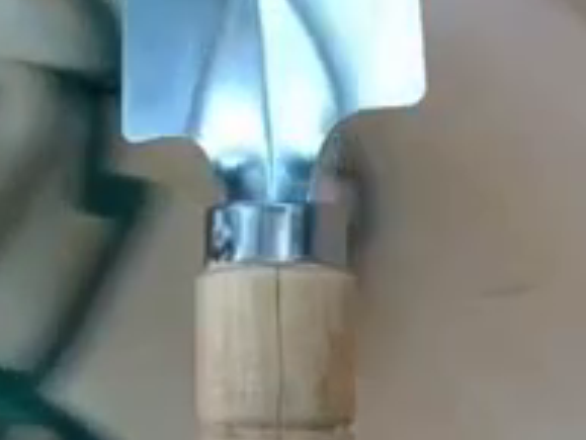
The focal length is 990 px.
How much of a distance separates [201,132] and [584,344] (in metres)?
0.142

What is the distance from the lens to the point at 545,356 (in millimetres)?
225

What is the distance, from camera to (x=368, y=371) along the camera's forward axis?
0.829 feet

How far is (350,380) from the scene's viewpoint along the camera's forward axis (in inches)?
3.80

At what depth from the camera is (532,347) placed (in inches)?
8.93

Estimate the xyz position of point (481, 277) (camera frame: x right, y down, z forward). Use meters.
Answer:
(0.043, 0.014, 0.237)

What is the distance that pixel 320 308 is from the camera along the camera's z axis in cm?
9.7

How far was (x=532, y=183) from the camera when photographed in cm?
23.1

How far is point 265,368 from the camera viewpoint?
94 millimetres

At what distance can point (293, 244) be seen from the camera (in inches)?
3.86

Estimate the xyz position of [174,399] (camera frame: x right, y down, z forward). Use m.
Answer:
(-0.034, 0.052, 0.277)

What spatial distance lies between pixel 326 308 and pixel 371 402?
159 mm

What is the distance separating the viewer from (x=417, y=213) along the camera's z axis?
0.249 m

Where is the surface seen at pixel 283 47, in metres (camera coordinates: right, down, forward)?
(-0.001, -0.017, 0.103)
